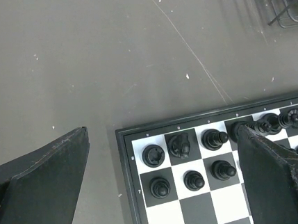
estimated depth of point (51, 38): 12.9 inches.
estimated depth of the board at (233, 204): 11.5 inches.
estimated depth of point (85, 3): 13.3 inches.
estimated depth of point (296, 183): 3.2 inches.
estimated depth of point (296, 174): 3.2 inches.
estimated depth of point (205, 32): 13.6 inches.
